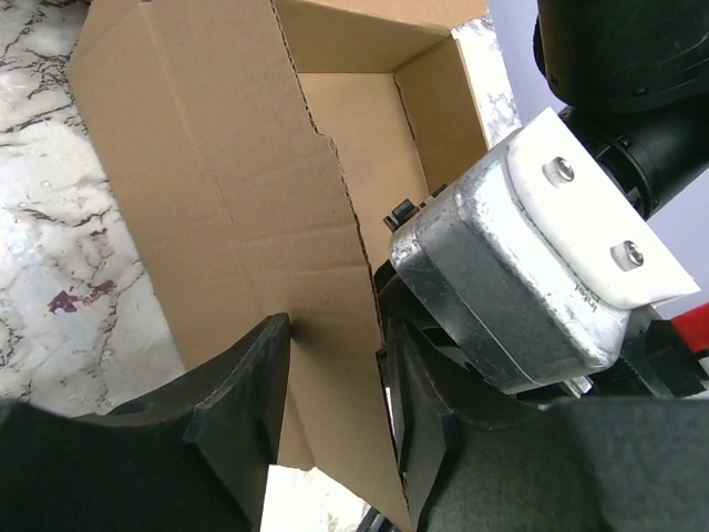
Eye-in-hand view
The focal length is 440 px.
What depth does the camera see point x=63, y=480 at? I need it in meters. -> 0.044 m
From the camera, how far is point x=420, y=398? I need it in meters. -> 0.093 m
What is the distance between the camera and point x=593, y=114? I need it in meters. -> 0.151 m
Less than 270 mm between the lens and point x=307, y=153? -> yep
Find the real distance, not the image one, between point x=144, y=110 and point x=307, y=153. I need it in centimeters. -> 7.7 cm
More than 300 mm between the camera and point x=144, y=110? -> nope
